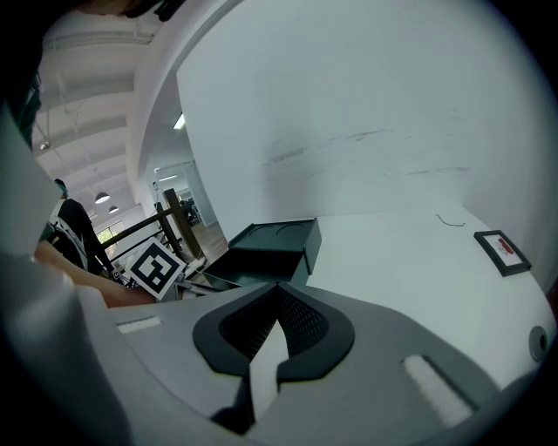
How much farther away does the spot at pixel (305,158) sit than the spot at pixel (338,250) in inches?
5.6 inches.

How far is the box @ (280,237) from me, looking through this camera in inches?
13.9 inches.

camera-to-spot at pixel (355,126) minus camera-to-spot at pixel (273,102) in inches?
-3.0 inches.

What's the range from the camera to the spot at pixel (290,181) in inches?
21.9 inches.

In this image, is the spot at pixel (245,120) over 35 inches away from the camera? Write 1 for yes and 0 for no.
0

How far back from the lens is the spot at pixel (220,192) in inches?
32.0 inches.

